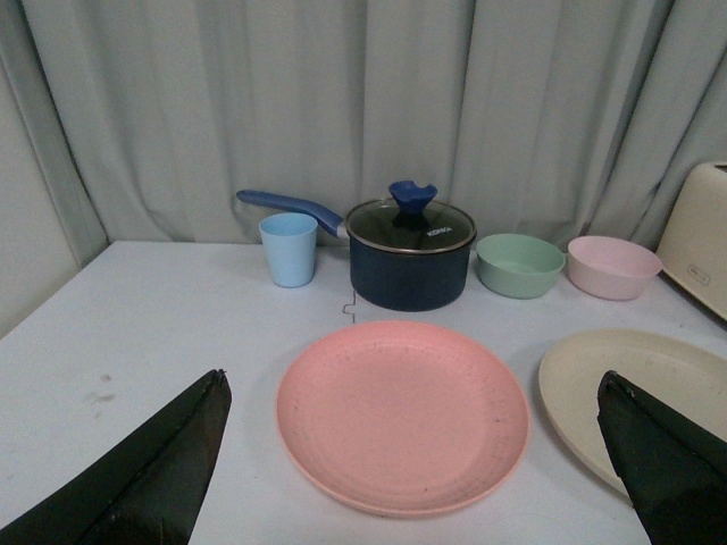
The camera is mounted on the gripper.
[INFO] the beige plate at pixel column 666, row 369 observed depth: 0.478 metres
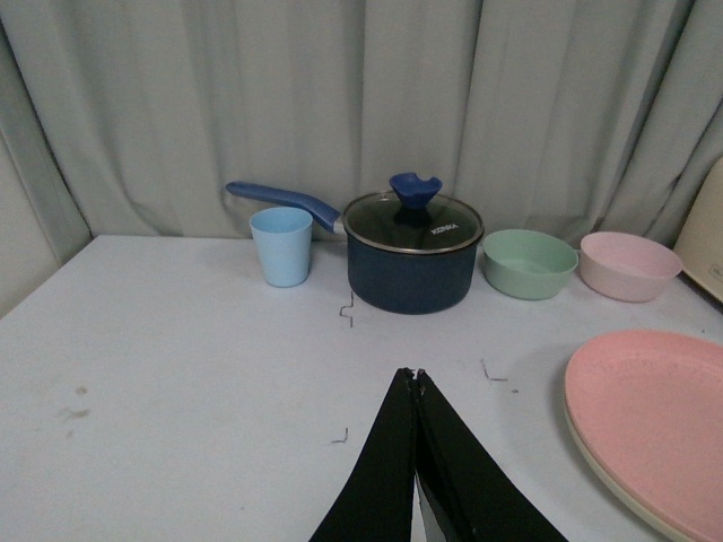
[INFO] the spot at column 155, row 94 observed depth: 0.531 metres
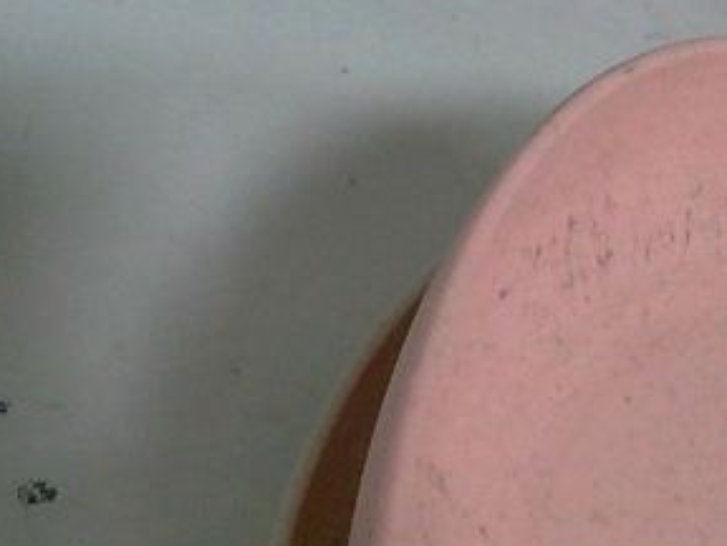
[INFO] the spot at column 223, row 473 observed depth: 0.167 metres
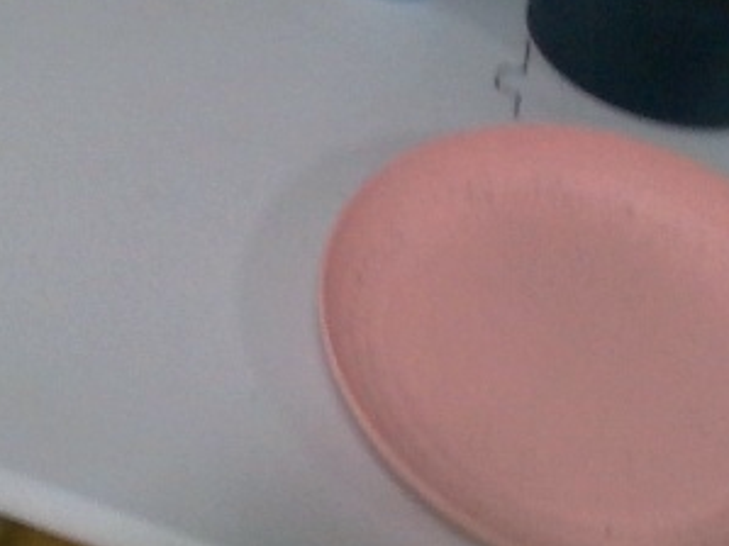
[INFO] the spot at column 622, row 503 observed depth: 0.368 metres
